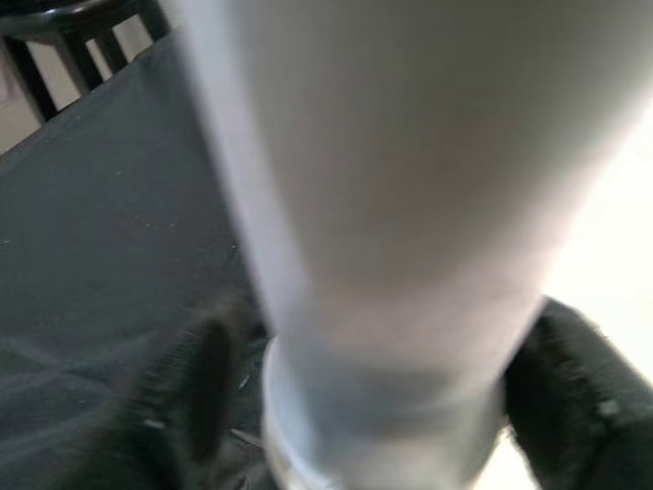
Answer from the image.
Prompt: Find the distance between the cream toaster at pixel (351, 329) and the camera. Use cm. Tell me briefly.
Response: The camera can't see the cream toaster from here.

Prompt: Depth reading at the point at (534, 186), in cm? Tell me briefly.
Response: That's 4.4 centimetres.

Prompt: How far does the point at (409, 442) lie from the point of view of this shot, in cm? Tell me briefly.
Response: 6.6 centimetres, roughly.

